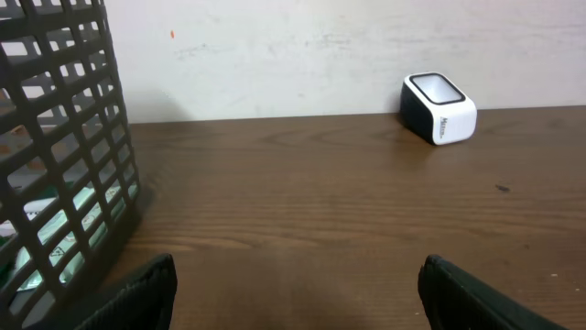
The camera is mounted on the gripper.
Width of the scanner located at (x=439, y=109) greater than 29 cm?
No.
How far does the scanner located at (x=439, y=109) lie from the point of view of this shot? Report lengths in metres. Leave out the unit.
0.47
